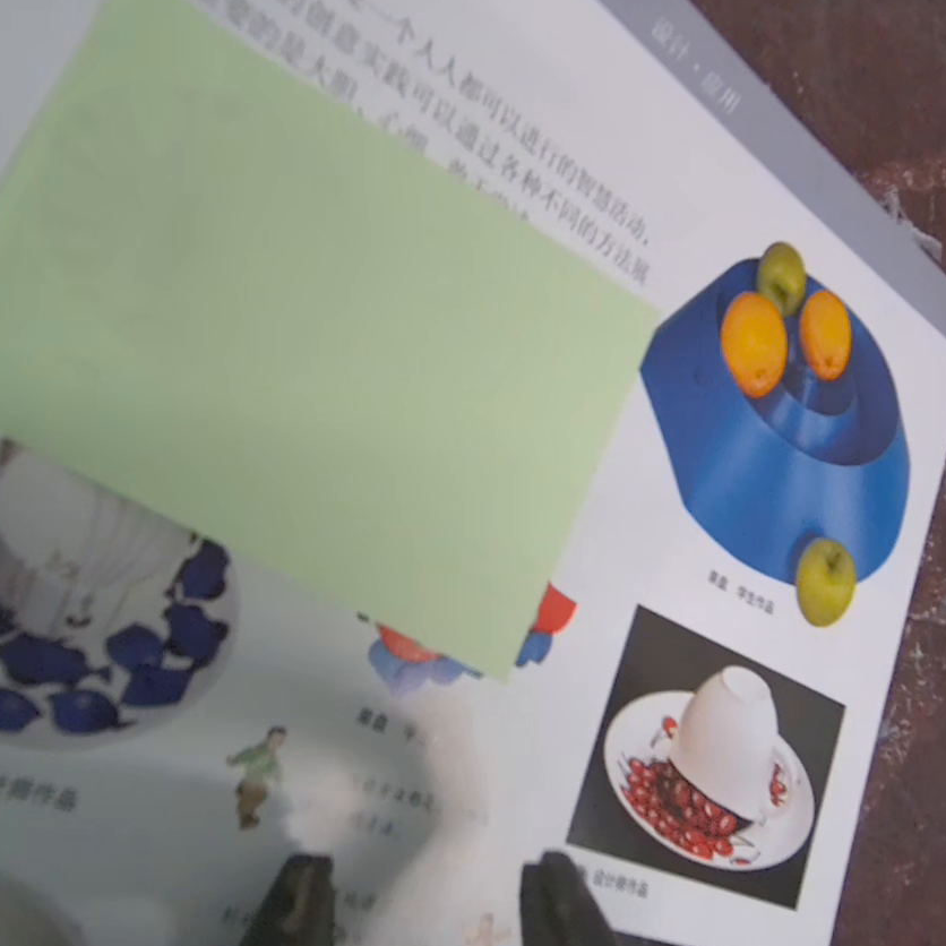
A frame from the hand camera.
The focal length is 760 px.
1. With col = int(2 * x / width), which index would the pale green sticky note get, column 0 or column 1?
column 0
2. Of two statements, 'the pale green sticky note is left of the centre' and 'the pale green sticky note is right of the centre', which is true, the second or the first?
the first
